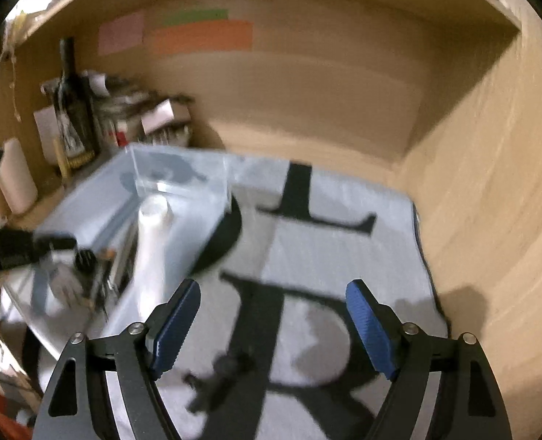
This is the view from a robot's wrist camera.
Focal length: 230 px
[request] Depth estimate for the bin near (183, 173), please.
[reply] 279 millimeters.
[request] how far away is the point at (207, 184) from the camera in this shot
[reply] 281 millimeters.
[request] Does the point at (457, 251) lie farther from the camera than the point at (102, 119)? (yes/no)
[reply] No.
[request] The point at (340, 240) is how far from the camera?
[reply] 279 millimeters.
